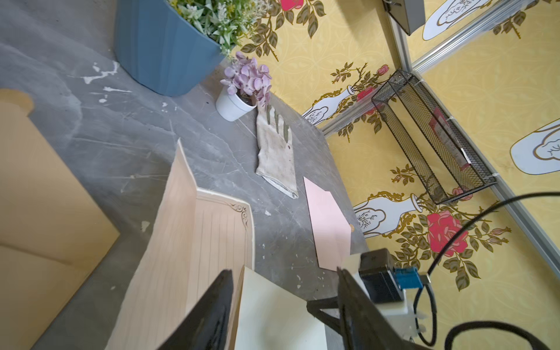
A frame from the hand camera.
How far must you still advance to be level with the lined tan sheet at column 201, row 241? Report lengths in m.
approximately 0.117 metres
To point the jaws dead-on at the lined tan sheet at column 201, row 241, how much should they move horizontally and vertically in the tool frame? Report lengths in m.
left 0.100 metres, down 0.096 metres
